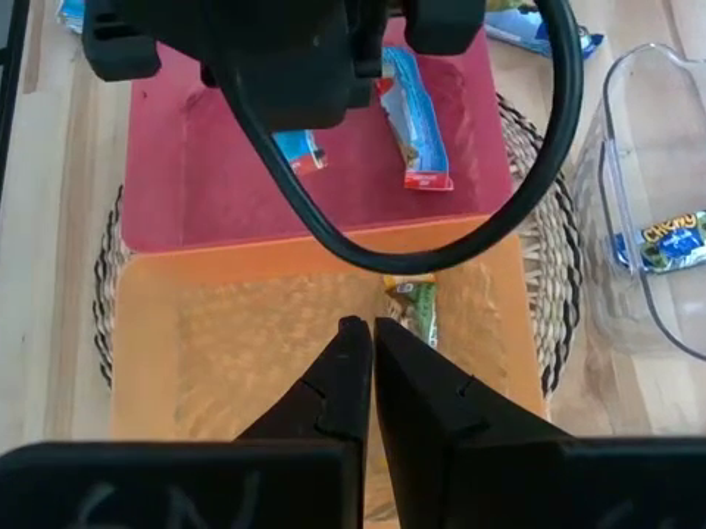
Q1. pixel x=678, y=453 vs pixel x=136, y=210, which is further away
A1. Pixel x=136, y=210 is the more distant one.

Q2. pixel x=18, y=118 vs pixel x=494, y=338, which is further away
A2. Pixel x=18, y=118 is the more distant one.

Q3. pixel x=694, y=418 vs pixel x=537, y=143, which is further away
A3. Pixel x=537, y=143 is the more distant one.

